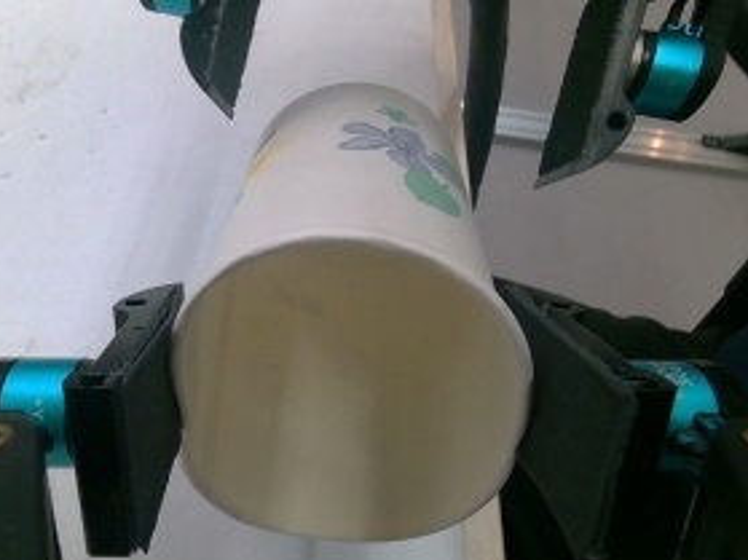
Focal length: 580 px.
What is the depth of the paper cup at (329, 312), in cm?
7.7
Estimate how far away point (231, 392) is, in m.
0.084
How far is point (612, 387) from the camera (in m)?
0.065
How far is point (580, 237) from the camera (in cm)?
96.1
